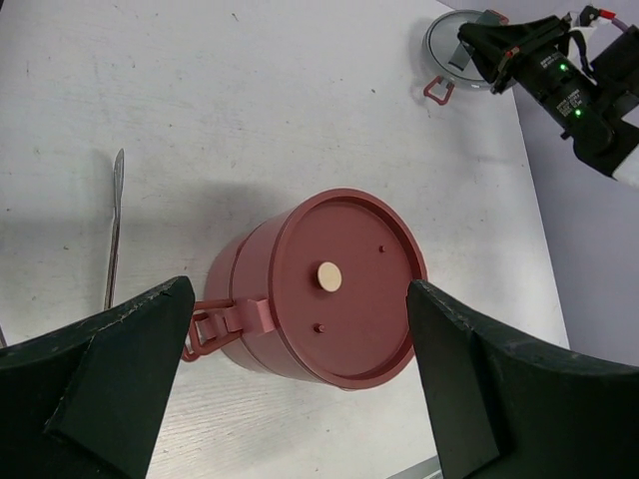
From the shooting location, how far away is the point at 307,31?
49.3cm

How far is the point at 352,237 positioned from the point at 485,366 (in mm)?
221

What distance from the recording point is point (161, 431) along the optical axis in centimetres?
32.0

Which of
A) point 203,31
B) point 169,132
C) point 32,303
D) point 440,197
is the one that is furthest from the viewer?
point 440,197

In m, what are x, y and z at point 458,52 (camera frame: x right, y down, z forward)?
(0.220, -0.286, 0.581)

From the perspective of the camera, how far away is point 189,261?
0.36 meters

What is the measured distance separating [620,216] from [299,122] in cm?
59.3

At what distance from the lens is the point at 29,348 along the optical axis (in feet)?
0.27

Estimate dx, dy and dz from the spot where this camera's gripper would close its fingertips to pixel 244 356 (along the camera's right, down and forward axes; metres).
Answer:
(-0.050, 0.077, 0.173)

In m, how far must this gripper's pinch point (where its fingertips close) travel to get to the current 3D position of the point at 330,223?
0.15

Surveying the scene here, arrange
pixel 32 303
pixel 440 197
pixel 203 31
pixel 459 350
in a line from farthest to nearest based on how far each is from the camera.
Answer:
1. pixel 440 197
2. pixel 203 31
3. pixel 32 303
4. pixel 459 350

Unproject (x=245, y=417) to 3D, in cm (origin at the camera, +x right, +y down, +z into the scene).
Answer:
(-6.1, 16.1, 35.9)

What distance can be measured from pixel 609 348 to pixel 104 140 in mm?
834

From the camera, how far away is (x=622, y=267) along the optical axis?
667mm

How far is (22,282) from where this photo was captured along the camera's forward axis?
0.947ft

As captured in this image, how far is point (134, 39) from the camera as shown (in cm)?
37.1

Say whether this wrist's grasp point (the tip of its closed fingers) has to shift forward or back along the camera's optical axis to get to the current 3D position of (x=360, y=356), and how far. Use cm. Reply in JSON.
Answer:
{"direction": "forward", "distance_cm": 13.3}

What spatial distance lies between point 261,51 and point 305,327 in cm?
33.9

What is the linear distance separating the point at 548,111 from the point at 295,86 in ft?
1.09

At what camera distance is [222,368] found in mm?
356

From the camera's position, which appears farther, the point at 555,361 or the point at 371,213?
the point at 371,213

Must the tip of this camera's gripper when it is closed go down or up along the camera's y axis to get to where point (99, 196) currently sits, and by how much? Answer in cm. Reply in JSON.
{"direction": "up", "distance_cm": 5.7}

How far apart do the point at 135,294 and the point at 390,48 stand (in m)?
0.49

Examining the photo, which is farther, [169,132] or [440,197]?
[440,197]

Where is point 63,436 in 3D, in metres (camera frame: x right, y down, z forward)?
(-0.048, 0.038, 0.076)

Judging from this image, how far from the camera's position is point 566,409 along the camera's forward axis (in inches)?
2.18

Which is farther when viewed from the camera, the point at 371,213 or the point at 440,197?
the point at 440,197
